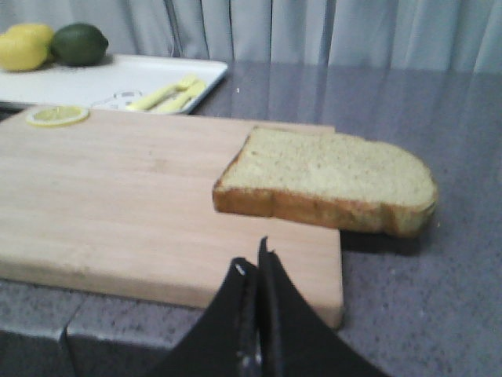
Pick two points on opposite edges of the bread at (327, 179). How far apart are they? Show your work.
True size: about 13.9 cm
Opposite edges: (228, 165), (437, 195)
Apparent size = sqrt((437 - 228)^2 + (195 - 165)^2) = 211 px
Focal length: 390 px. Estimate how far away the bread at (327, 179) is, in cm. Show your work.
Distance from the camera = focal length * true size / apparent size = 390 * 13.9 / 211 = 25.7 cm
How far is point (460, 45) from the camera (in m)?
0.672
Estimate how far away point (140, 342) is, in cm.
18.7
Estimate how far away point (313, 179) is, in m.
0.261
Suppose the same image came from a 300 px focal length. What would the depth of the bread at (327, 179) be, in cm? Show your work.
Distance from the camera = focal length * true size / apparent size = 300 * 13.9 / 211 = 19.8 cm
